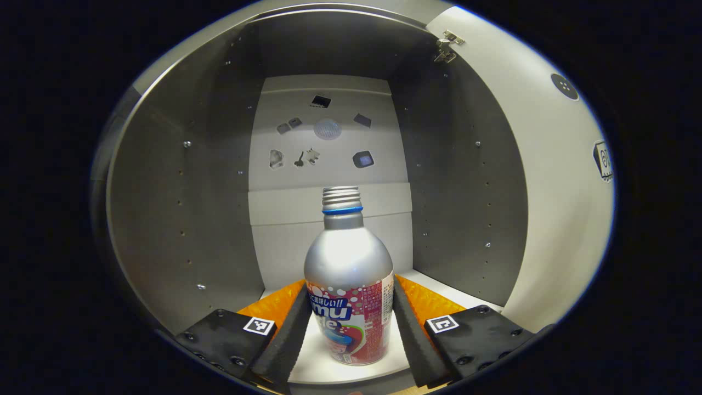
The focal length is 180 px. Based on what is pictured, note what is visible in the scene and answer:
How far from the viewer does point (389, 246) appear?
0.372 m

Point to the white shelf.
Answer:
(323, 367)

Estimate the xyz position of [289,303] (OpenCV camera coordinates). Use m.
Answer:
(-0.041, 0.080, 0.097)

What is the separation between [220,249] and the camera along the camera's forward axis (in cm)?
18.7

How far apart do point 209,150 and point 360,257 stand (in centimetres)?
23.8

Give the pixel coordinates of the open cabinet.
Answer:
(181, 208)

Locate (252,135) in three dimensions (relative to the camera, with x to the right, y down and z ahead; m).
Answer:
(-0.224, -0.172, 0.330)

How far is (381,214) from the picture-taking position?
1.224ft

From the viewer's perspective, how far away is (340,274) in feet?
0.322

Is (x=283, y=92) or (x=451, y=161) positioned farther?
(x=283, y=92)

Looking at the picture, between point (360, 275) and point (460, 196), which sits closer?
point (360, 275)

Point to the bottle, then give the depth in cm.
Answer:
[350,286], 9.6 cm

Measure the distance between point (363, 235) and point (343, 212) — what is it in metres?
0.022

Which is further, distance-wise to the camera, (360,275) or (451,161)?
(451,161)

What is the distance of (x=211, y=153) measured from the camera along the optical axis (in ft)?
0.586

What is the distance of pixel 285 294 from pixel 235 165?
0.266 meters

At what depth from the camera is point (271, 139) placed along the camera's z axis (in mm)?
343

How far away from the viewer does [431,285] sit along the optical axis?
279mm

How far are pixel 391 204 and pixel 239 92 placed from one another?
419 mm

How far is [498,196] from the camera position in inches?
6.50
